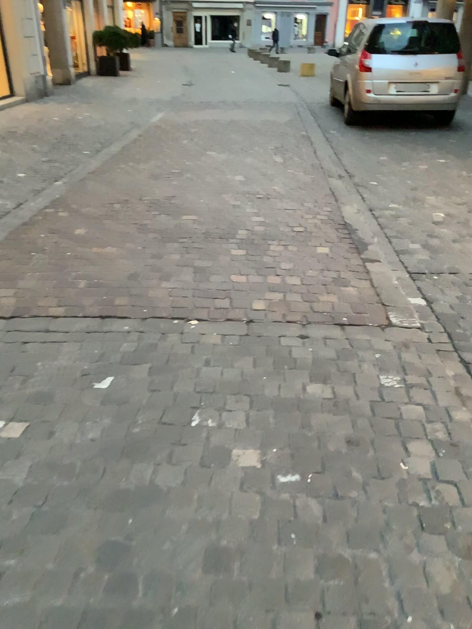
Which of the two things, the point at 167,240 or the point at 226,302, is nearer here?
the point at 226,302

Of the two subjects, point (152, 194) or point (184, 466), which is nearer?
point (184, 466)

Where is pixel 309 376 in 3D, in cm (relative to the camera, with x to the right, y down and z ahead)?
(33, 30, 229)

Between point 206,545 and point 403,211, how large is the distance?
3805 millimetres

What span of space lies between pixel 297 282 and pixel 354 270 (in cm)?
44

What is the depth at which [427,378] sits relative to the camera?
2287mm

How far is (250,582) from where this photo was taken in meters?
1.38

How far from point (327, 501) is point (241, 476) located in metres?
0.29

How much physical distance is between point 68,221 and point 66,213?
0.83 ft

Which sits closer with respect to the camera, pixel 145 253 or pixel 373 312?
pixel 373 312

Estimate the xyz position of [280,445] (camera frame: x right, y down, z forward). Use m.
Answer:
(0.16, 0.49, 1.88)

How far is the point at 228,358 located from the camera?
7.87ft

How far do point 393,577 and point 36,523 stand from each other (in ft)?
3.38

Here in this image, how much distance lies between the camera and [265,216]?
4375 mm

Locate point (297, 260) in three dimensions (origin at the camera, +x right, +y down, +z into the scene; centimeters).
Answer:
(42, -32, 350)

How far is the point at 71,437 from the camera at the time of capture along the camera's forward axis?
1897 millimetres

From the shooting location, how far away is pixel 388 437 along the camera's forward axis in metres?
1.93

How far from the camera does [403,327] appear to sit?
2721mm

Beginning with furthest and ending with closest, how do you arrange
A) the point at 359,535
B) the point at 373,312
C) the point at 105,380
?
the point at 373,312 → the point at 105,380 → the point at 359,535

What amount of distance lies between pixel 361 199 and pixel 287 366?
3019 millimetres

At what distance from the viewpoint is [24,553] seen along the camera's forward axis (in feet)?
4.81

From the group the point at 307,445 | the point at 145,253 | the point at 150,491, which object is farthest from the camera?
the point at 145,253

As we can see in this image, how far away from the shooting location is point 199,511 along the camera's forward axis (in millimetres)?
1598
